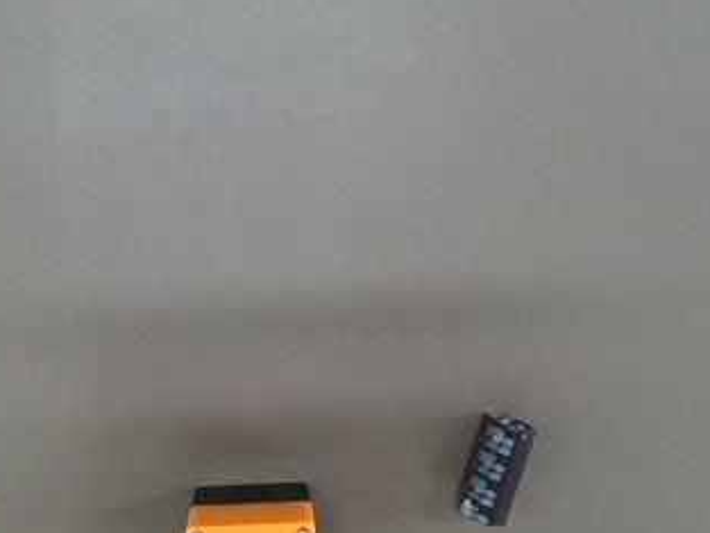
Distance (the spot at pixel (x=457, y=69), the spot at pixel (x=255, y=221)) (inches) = 5.7
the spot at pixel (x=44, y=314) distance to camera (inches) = 20.1
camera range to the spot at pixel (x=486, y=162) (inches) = 20.7
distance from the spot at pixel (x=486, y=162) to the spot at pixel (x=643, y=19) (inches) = 4.7
